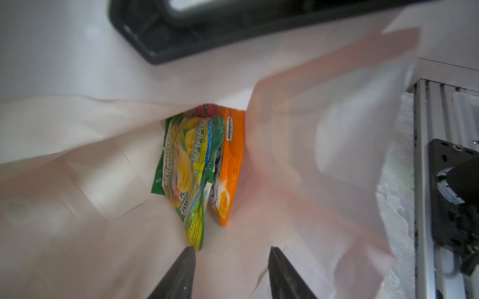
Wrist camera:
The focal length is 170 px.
Along the direction of approach, how far does the paper bag at pixel (72, 196) lie ahead of the tips, in mm? Leave out the unit. -> 108
Should the jaws be shifted right to match up with the paper bag at pixel (72, 196)? True or false? -> false
